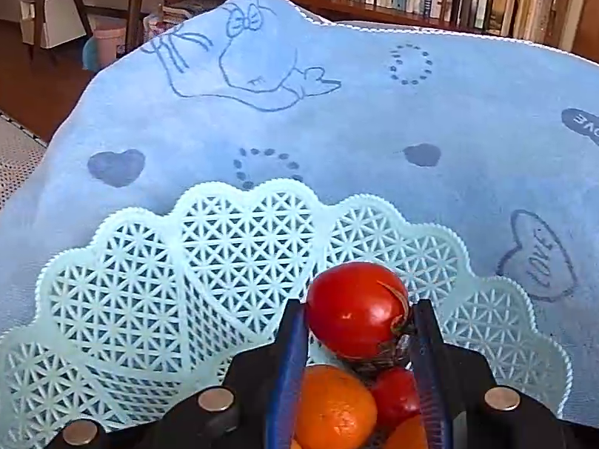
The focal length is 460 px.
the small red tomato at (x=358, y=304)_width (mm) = 27
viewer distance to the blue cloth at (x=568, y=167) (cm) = 36.9
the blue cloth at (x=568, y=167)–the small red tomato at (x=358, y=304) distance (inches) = 12.6
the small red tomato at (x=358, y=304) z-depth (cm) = 11.4
